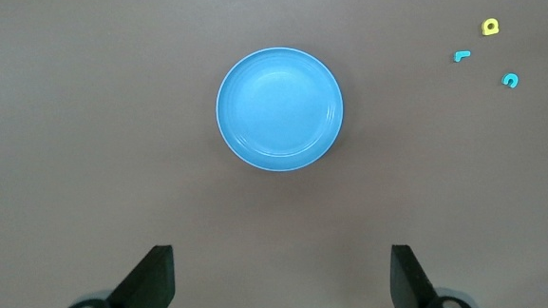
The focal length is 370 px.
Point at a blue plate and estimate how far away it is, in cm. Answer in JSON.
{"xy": [279, 109], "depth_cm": 59.4}
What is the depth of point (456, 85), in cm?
61.3
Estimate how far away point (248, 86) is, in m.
0.584
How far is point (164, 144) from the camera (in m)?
0.597
